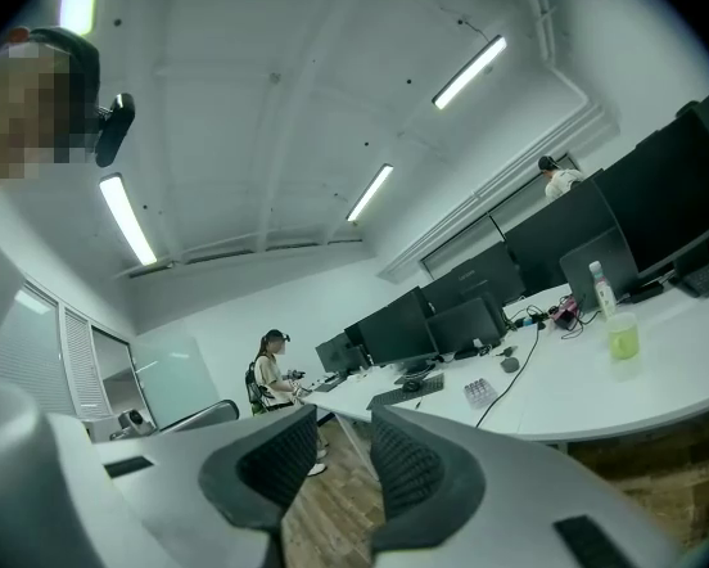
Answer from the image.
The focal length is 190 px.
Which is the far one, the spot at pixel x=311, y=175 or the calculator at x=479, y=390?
the spot at pixel x=311, y=175

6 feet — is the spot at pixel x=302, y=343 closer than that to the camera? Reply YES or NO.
NO

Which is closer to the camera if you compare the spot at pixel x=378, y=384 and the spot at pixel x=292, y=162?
the spot at pixel x=378, y=384

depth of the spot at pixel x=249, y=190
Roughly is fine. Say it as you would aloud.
eight feet

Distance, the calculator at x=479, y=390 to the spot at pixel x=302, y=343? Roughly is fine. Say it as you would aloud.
nine feet

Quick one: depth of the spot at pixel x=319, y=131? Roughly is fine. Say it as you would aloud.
seven feet

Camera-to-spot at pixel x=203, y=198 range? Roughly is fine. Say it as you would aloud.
seven feet

